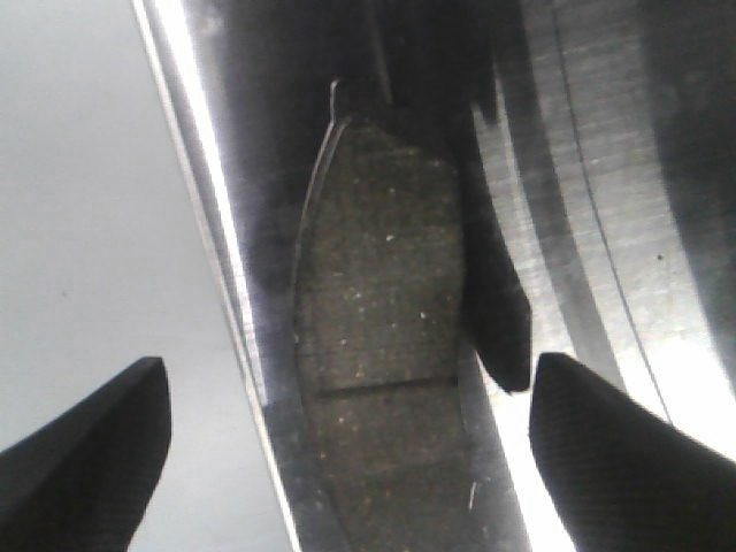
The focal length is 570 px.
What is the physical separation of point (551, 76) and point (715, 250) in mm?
55

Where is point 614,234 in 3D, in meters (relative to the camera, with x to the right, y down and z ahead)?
(0.058, -0.004, 0.127)

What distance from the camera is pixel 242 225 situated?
0.122m

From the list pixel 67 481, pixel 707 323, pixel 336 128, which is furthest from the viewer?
pixel 707 323

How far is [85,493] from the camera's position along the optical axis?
7.9cm

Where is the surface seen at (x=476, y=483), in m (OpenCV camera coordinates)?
(0.028, 0.052, 0.128)

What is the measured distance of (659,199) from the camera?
0.127m

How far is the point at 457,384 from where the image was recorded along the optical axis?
116 mm

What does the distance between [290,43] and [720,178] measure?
97 mm

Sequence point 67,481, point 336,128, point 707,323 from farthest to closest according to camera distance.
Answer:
1. point 707,323
2. point 336,128
3. point 67,481

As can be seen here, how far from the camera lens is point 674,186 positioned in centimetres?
12.6

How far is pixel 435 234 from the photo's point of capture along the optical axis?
108 millimetres

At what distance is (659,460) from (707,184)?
7.6 cm

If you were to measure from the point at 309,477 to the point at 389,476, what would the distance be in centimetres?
1.8

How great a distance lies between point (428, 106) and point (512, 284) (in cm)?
4.1

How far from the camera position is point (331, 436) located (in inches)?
4.61

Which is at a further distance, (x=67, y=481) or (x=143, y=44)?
(x=143, y=44)

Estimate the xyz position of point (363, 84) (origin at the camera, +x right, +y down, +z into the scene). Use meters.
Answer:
(0.002, -0.032, 0.109)

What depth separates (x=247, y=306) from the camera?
0.390 ft

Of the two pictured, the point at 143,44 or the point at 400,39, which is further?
the point at 143,44

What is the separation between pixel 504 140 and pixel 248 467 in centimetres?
11.6

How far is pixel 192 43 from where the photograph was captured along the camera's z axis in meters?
0.113

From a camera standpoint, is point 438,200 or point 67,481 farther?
point 438,200
